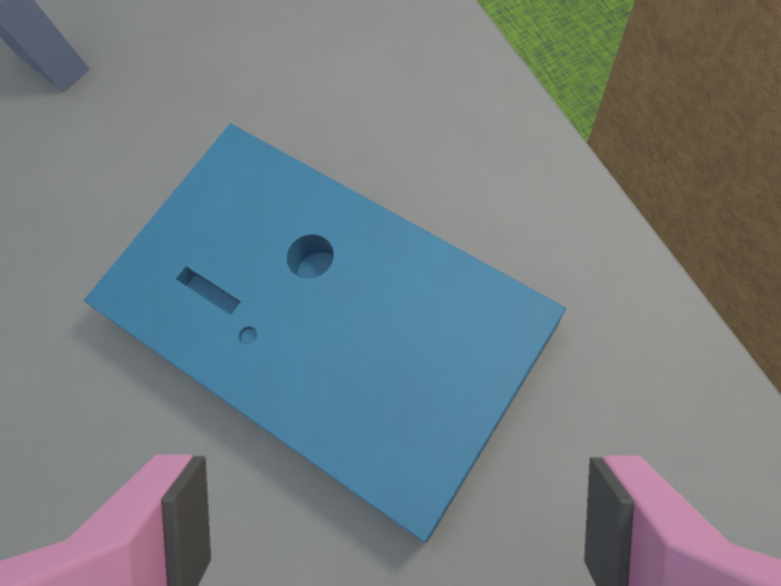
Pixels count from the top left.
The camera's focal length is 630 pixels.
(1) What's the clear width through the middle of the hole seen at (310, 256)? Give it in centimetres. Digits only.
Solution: 2
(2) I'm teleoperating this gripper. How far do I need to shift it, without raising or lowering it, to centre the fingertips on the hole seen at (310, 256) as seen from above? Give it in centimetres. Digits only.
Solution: 13
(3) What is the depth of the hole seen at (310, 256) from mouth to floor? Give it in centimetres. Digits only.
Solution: 2
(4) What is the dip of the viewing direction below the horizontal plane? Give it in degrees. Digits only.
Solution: 69
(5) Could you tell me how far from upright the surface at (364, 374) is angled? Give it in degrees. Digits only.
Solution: 90
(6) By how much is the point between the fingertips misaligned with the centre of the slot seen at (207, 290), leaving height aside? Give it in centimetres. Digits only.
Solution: 14
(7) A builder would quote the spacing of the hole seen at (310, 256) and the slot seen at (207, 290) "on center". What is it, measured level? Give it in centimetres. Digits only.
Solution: 5
